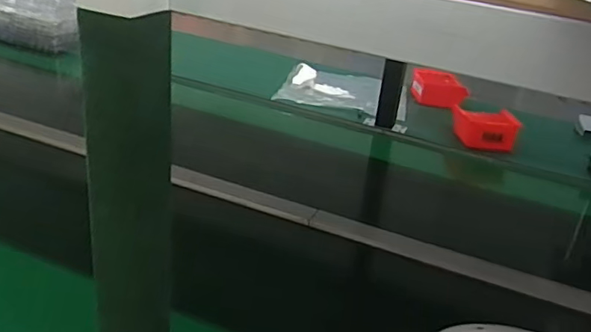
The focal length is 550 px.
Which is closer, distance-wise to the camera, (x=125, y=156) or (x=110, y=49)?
(x=110, y=49)

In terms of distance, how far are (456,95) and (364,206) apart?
364 mm

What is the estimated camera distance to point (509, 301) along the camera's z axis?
39.83 inches

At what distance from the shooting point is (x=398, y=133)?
1.266 metres

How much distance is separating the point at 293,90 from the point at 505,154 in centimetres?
54.5

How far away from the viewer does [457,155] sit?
126.9 cm

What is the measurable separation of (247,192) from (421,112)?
645mm

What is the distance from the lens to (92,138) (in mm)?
387

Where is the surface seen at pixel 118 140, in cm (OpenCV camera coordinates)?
(-12.5, -1.8, 39.6)

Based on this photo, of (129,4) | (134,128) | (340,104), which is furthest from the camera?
(340,104)

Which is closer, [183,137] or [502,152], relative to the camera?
[502,152]

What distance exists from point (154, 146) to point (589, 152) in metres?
1.185

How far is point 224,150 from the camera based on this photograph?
1.667 meters

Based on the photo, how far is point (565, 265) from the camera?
1.318 metres

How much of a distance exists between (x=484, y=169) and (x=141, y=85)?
40.03 inches

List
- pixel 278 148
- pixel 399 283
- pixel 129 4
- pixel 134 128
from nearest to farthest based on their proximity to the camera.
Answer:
1. pixel 129 4
2. pixel 134 128
3. pixel 399 283
4. pixel 278 148

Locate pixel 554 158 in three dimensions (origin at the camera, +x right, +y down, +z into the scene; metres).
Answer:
(0.646, -0.019, 1.336)

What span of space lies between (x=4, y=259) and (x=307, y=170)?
0.869 metres

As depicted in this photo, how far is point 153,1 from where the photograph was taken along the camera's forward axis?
1.142 feet

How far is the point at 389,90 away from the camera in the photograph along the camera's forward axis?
1.229 m

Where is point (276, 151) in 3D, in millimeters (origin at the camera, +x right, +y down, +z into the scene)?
(-55, -42, 1578)

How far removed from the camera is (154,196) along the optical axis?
0.420 metres
